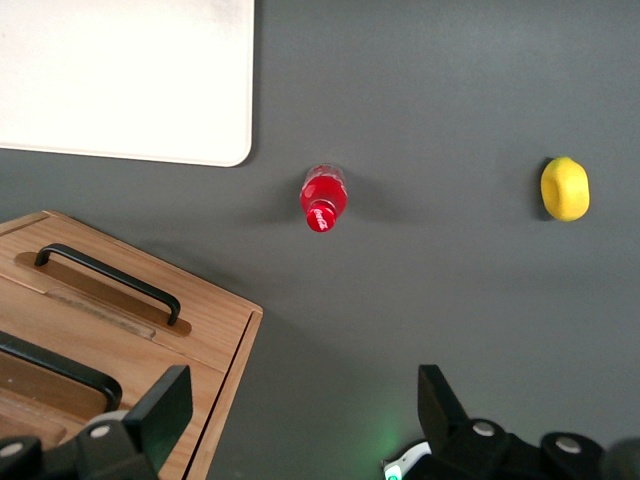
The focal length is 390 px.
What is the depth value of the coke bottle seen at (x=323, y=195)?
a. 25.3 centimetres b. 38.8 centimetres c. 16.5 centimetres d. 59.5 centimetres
b
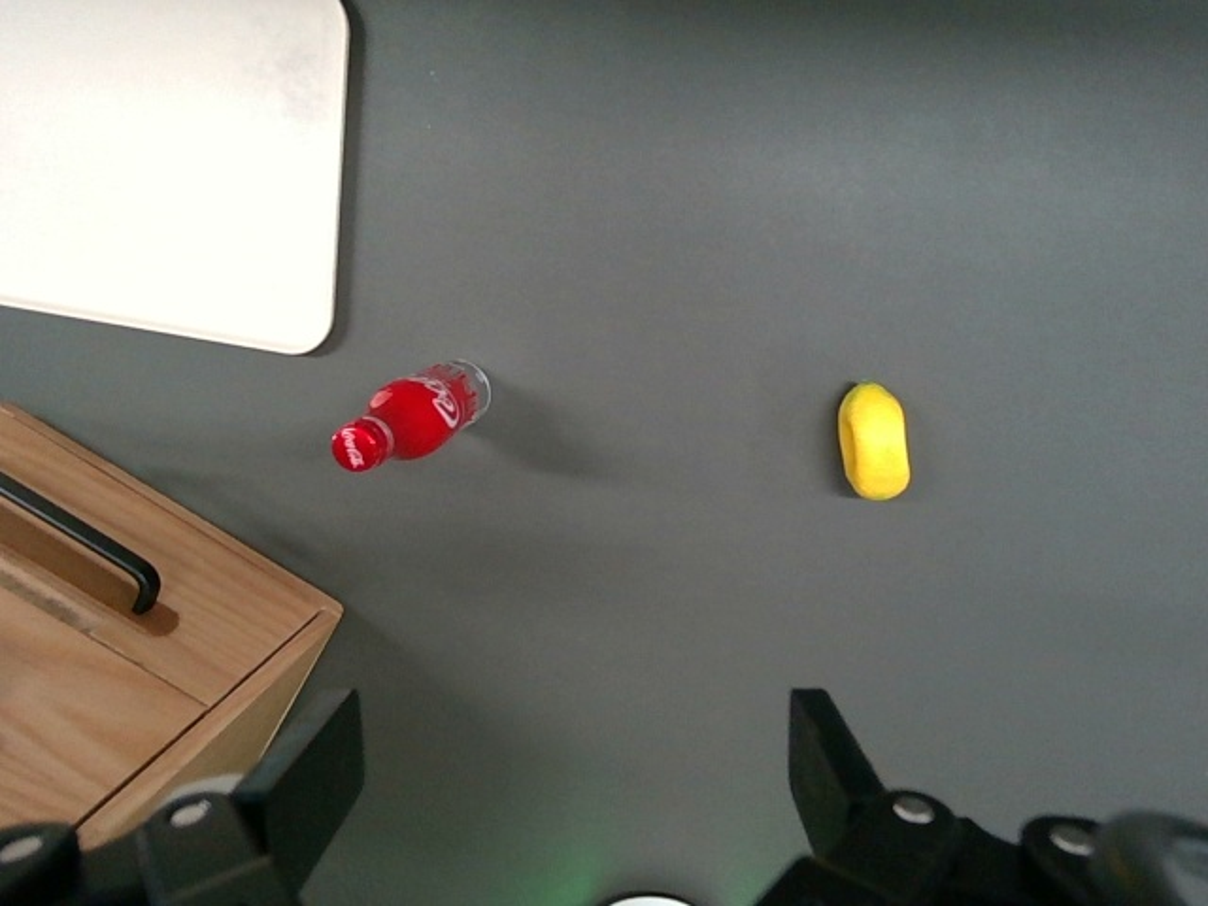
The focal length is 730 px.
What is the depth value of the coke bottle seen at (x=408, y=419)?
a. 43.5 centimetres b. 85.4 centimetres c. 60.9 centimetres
a
